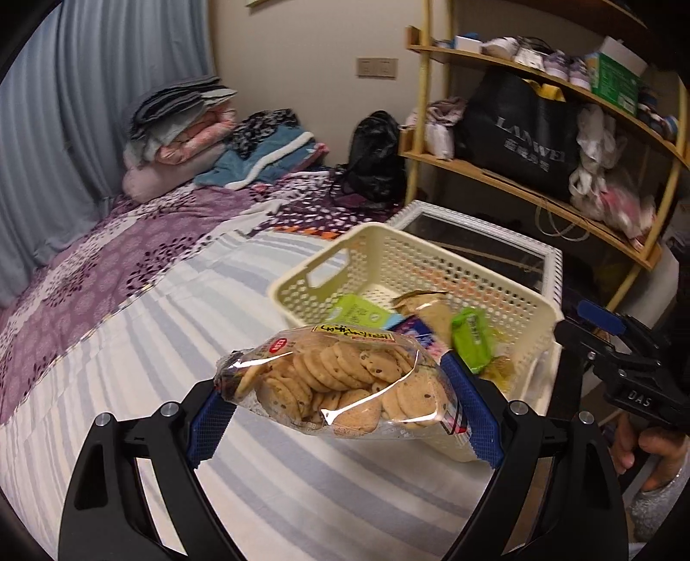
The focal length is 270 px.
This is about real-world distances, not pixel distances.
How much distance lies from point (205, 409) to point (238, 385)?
1.8cm

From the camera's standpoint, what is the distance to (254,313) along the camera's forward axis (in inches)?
15.25

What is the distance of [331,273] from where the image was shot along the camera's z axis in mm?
360

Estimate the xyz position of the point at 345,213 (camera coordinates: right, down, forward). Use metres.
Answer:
(0.010, -0.214, 0.803)

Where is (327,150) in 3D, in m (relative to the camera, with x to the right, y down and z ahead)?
(-0.067, -0.621, 1.139)

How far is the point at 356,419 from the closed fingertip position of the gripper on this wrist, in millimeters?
52

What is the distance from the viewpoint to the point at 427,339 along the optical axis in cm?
22.8

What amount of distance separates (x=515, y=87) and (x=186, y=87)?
1.26 metres

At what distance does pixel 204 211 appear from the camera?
0.85m

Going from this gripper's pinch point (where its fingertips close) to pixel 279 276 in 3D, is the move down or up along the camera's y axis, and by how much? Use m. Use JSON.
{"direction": "up", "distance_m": 0.047}

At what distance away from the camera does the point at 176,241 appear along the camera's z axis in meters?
0.73

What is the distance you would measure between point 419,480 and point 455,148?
74.5 centimetres

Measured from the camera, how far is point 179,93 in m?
0.79

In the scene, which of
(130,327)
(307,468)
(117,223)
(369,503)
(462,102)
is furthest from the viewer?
(117,223)

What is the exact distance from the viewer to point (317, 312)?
33.8 cm

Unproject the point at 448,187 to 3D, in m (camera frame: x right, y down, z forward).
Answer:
(0.394, -0.355, 0.888)

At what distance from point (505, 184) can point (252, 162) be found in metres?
0.99

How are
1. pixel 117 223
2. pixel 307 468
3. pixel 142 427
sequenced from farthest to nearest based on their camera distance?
1. pixel 117 223
2. pixel 307 468
3. pixel 142 427

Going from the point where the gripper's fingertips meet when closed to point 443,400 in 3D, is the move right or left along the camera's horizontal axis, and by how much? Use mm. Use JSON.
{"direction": "right", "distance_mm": 36}

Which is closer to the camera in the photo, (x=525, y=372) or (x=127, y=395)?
(x=525, y=372)

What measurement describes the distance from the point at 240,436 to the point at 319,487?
10.4cm

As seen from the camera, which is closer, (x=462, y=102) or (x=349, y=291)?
(x=349, y=291)

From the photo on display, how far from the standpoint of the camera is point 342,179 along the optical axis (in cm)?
92.9

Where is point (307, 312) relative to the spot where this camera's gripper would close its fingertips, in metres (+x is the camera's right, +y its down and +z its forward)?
(-0.043, 0.001, 0.192)

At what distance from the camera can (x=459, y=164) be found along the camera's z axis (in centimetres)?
60.0

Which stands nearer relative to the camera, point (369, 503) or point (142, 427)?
point (142, 427)

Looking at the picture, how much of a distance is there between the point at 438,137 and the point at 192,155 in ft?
3.55
